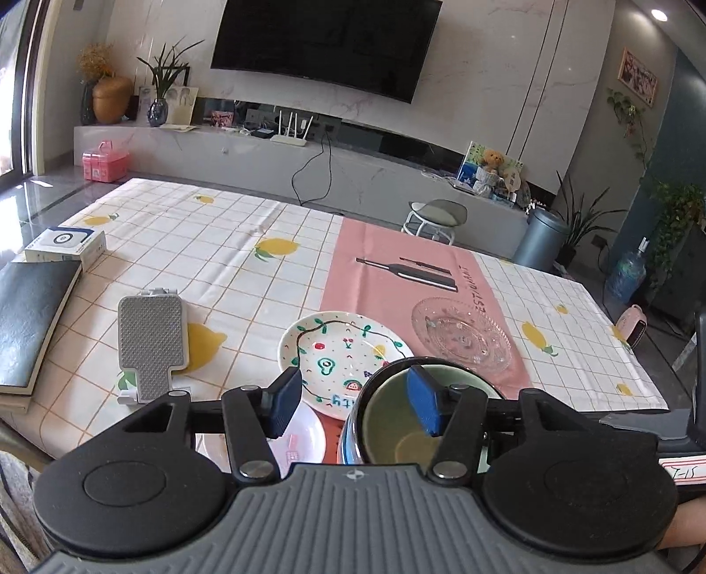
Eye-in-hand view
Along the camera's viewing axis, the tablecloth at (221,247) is 458 mm out.
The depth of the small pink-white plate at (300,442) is 249 mm.
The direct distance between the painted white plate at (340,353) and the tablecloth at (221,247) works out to 252 mm.
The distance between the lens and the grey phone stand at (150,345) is 242 mm.
